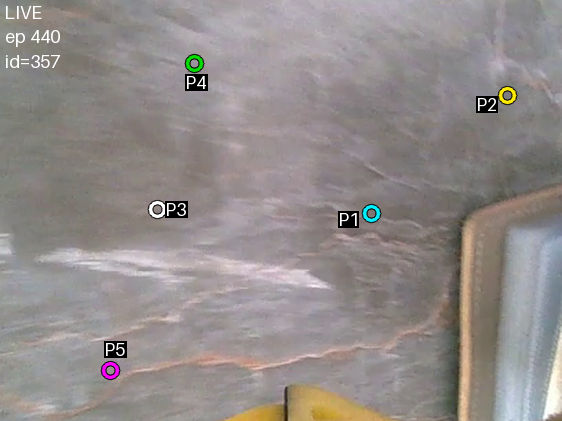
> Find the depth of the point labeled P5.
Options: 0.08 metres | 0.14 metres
0.14 metres
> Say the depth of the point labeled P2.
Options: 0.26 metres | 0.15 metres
0.15 metres
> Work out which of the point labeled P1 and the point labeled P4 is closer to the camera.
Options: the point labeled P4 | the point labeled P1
the point labeled P4
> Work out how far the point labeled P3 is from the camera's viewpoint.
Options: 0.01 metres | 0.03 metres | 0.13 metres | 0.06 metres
0.13 metres
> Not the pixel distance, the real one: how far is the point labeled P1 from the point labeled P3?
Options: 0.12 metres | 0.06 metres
0.06 metres
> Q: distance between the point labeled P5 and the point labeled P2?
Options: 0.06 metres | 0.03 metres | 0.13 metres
0.13 metres
